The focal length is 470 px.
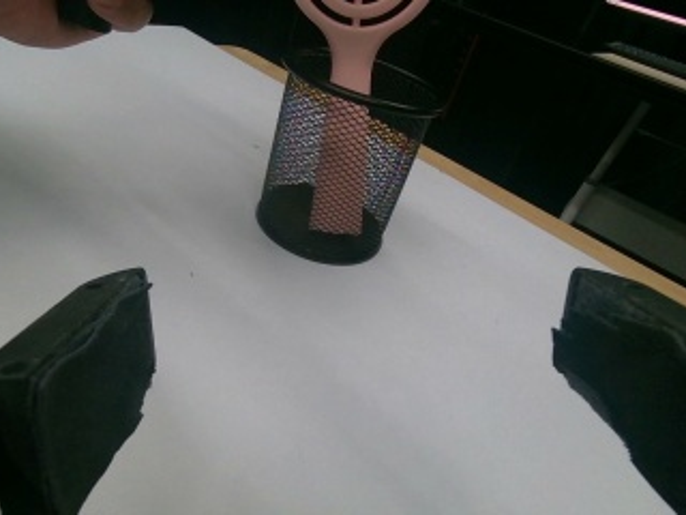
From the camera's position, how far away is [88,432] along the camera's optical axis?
0.207 feet

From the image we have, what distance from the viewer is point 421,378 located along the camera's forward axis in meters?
0.220

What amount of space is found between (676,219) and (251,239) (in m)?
1.700

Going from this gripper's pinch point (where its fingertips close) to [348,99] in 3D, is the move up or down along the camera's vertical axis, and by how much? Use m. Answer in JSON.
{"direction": "up", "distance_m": 0.080}

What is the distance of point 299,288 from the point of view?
0.246 meters

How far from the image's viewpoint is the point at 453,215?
14.84 inches

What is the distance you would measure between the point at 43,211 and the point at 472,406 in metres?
0.237

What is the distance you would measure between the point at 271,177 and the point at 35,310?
139mm

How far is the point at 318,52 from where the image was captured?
0.270 meters

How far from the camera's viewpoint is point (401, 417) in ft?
0.652

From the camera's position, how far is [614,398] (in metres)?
0.080

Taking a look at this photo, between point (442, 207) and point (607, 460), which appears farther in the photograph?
point (442, 207)

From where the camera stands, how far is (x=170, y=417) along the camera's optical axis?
0.167m

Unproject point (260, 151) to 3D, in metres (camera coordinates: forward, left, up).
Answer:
(0.367, 0.066, 0.084)

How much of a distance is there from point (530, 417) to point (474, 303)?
0.079m

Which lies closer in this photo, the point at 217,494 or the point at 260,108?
the point at 217,494

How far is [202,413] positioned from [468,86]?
1871mm

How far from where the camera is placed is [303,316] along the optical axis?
23.0 cm

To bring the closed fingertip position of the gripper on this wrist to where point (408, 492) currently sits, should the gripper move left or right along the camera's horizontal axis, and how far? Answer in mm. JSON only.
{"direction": "right", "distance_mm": 22}

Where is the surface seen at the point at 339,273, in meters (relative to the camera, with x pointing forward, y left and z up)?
(0.269, 0.002, -0.009)

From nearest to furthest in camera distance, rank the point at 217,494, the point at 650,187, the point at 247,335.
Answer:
the point at 217,494, the point at 247,335, the point at 650,187

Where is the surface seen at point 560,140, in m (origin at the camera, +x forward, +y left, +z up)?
(1.612, -0.732, 0.395)

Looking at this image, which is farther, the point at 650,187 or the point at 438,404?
the point at 650,187

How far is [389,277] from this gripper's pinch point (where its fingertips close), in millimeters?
169

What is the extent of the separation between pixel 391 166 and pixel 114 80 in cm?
29.2

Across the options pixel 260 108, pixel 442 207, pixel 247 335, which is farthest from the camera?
pixel 260 108

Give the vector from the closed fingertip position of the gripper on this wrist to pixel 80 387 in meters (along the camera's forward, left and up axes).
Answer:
(-0.052, 0.038, -0.011)
